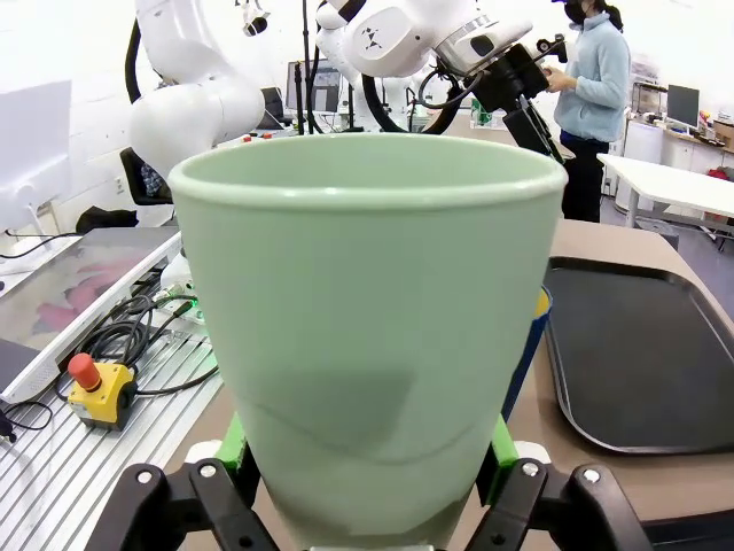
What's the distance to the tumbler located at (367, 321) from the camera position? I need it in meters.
0.059 m or so.

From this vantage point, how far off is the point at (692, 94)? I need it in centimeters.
Around 252.0 cm.

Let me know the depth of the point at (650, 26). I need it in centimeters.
The camera is 304.5 cm from the point at (650, 26).

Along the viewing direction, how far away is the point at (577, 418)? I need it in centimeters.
Roughly 30.6 cm.

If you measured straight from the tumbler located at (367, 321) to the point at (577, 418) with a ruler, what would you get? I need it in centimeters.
Straight line: 32.2 cm.

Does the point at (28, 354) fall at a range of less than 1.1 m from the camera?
Yes.

